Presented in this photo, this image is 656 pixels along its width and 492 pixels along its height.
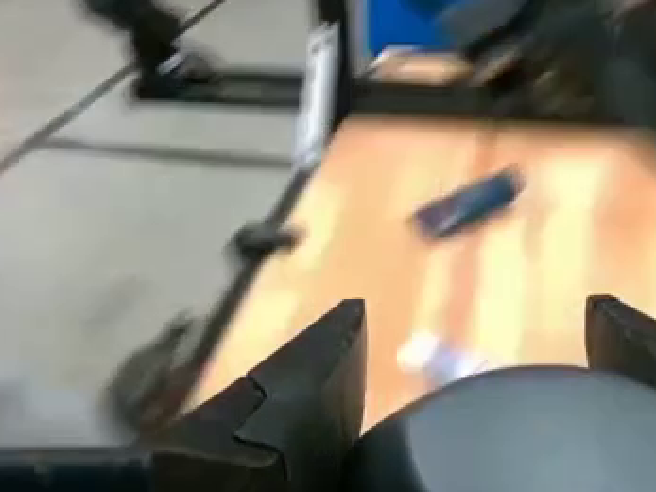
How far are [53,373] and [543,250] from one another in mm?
1409

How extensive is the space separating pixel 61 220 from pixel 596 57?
6.979 feet

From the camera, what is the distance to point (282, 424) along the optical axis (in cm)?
6.4

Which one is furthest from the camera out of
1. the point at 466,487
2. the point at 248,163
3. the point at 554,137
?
the point at 248,163

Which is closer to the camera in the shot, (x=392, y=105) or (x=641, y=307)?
(x=641, y=307)

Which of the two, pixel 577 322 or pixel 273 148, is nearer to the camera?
pixel 577 322

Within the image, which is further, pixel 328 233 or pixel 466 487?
pixel 328 233

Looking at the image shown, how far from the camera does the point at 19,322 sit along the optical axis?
1755 millimetres

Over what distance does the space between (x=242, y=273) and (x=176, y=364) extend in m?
0.130

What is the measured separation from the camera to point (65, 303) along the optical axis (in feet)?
5.880

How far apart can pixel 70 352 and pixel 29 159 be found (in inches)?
42.46

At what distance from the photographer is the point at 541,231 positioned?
53.2 centimetres

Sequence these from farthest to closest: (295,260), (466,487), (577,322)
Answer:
(295,260) > (577,322) > (466,487)

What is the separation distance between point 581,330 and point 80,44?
3.374 metres

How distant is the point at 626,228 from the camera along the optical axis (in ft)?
1.712

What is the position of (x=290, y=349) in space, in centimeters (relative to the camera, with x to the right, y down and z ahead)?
(-0.5, 1.4, 8.5)

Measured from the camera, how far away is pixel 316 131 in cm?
66.2

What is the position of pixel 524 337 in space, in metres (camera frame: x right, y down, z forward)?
(0.147, 0.069, 0.445)

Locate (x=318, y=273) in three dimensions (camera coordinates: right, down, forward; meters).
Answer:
(-0.006, 0.023, 0.528)

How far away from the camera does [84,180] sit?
2.279 m

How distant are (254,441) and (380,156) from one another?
2.006 feet

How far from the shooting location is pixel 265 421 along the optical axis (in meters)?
0.065

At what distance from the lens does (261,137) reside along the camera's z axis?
237.9cm
